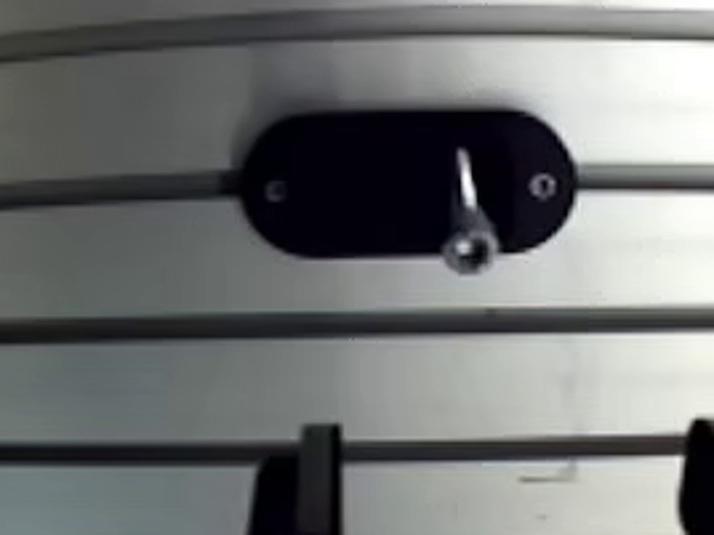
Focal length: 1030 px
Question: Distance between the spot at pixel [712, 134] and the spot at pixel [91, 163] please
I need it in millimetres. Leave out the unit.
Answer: 201

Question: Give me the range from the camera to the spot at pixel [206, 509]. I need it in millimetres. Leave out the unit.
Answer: 371

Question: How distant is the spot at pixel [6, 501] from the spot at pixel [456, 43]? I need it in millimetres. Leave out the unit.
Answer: 239

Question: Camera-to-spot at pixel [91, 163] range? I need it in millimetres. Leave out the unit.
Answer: 326

